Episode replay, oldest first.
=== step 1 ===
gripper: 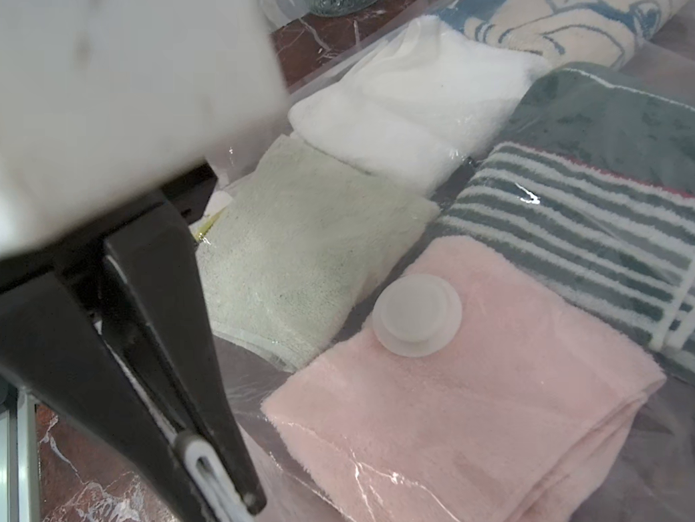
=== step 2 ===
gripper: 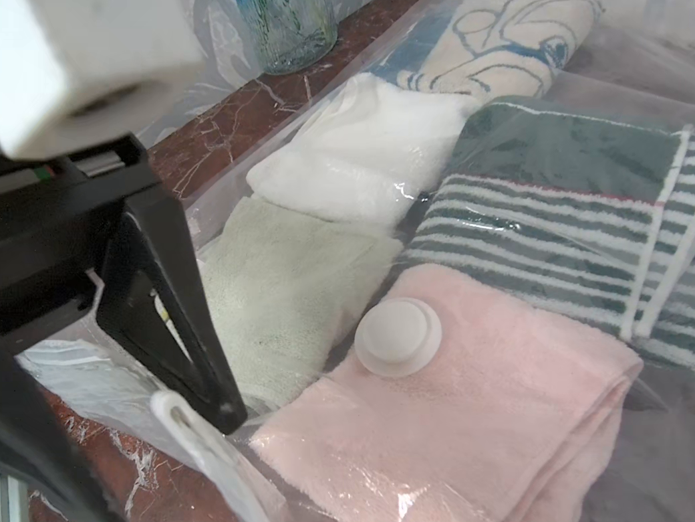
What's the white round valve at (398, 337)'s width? roughly 0.052 m
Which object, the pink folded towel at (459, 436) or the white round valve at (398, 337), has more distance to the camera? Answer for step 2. the white round valve
